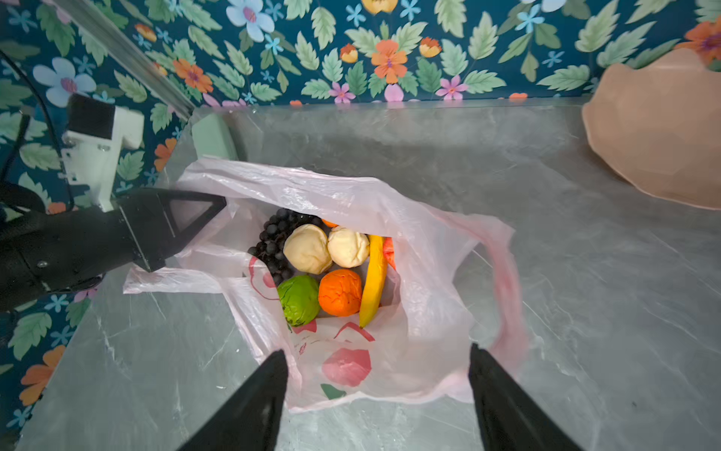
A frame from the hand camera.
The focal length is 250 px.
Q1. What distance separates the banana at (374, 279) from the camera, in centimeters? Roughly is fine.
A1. Around 38 centimeters

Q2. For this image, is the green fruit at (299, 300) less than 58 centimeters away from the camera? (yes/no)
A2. Yes

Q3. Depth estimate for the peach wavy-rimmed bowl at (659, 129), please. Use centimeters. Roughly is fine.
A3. Around 41 centimeters

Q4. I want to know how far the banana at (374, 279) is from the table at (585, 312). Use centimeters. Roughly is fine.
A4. Around 29 centimeters

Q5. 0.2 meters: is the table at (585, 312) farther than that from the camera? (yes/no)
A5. Yes

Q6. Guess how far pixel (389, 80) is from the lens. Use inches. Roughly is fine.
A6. Around 21 inches

